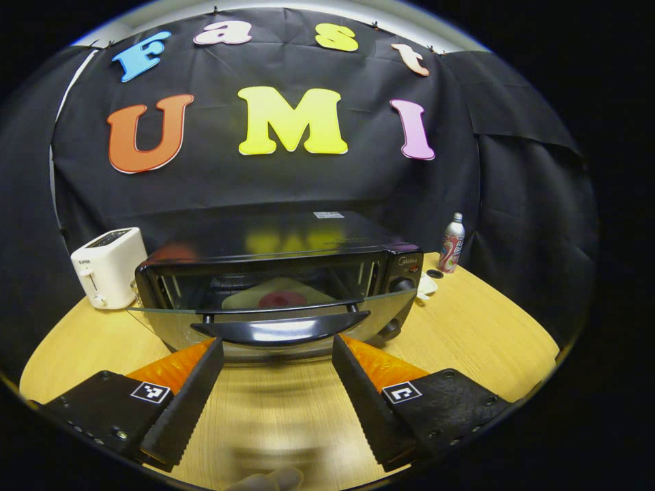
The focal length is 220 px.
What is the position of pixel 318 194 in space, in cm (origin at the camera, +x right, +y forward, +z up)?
(-2.3, 61.9, 16.8)

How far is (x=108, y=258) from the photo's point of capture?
0.247m

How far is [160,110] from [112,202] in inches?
14.22

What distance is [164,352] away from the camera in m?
0.225

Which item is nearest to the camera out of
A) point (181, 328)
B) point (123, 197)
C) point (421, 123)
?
point (181, 328)

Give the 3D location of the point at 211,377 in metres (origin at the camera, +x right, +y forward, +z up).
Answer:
(-0.064, 0.093, -0.091)

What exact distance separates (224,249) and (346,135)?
0.583 meters

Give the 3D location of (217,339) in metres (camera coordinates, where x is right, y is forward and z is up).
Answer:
(-0.073, 0.124, -0.075)

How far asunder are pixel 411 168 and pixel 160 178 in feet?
2.614

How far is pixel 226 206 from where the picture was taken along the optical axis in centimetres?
54.2

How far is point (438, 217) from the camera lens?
78.1 centimetres

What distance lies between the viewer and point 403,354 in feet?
0.930

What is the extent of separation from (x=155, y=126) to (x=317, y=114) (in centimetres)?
49.7

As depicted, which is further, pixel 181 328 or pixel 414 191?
pixel 414 191

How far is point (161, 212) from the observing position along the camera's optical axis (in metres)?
0.475

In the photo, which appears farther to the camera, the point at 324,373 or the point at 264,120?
the point at 264,120

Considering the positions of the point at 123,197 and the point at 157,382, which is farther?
the point at 123,197

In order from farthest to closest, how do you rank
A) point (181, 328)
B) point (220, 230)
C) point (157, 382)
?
point (220, 230) → point (181, 328) → point (157, 382)

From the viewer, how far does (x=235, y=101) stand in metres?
0.470

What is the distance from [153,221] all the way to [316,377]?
0.606m

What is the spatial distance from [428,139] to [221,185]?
2.450ft

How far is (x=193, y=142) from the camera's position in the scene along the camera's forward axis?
462 millimetres

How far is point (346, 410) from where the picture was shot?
0.191 meters
